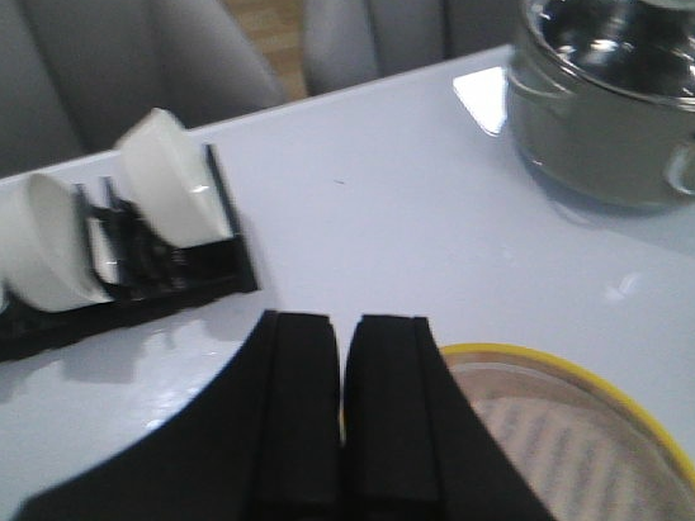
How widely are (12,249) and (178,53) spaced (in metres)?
0.358

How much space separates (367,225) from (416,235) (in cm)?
5.0

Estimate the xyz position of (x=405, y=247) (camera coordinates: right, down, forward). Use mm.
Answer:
(55, -12, 596)

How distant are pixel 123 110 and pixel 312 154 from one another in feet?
0.906

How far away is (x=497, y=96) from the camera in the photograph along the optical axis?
72.0cm

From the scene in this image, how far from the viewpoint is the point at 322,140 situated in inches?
26.91

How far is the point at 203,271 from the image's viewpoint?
0.555 meters

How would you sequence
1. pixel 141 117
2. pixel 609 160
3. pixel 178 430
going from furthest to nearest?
pixel 141 117 → pixel 609 160 → pixel 178 430

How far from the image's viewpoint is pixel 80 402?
51.1 centimetres

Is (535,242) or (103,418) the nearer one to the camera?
(103,418)

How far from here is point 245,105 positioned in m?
0.738

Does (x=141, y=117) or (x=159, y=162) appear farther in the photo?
(x=141, y=117)

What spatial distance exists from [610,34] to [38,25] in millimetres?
640

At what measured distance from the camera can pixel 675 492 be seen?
0.354m

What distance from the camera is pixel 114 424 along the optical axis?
50.1 cm

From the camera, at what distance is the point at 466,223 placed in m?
0.612

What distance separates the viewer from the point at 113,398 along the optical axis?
51.2 centimetres

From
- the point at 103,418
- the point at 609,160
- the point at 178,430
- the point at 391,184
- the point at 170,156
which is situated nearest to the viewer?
the point at 178,430

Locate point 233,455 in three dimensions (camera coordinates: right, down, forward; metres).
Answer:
(-0.014, 0.023, 0.076)

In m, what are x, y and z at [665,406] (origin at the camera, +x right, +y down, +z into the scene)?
(0.248, 0.113, 0.499)

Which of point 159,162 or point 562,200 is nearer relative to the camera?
point 159,162

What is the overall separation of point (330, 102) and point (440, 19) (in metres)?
0.263

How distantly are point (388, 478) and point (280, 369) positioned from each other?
2.8 centimetres
